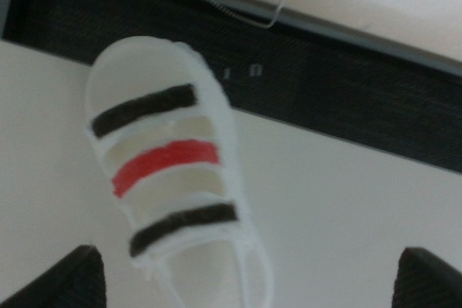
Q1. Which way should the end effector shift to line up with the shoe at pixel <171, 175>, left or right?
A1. left

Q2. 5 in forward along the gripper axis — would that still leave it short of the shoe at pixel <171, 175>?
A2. no

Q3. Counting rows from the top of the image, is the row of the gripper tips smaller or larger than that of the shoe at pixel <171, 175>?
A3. larger

